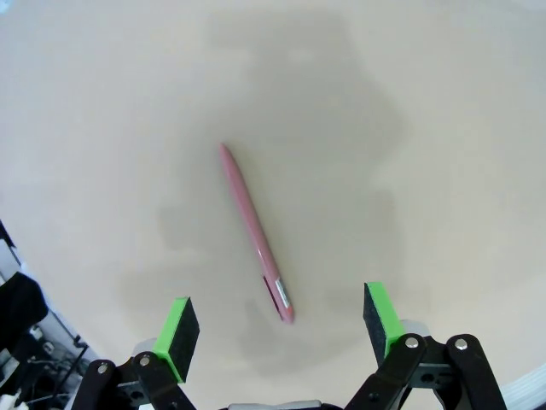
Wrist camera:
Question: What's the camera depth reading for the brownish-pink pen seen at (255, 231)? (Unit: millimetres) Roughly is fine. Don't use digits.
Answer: One hundred ninety-nine millimetres.

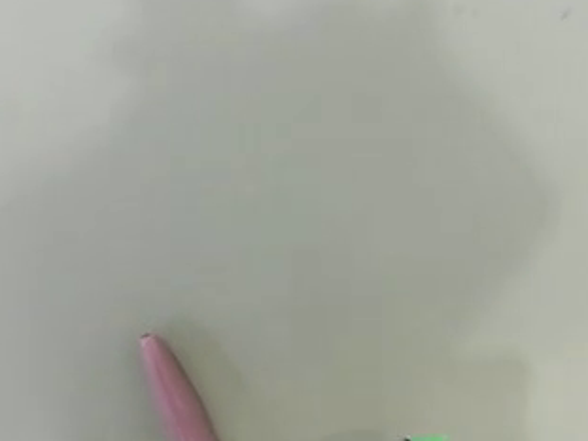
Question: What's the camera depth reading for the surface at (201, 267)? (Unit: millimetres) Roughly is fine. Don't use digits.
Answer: One hundred forty millimetres.

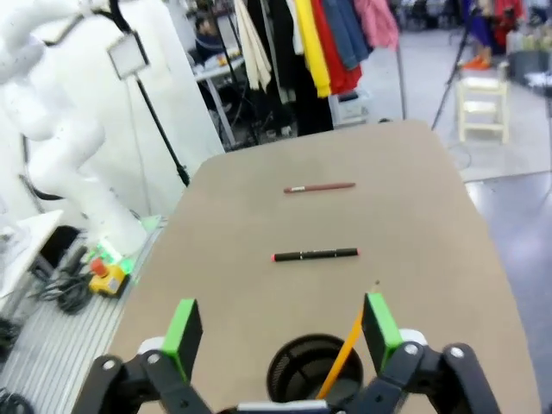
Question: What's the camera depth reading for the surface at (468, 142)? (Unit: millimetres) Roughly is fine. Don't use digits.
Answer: Two thousand one hundred thirty-one millimetres.

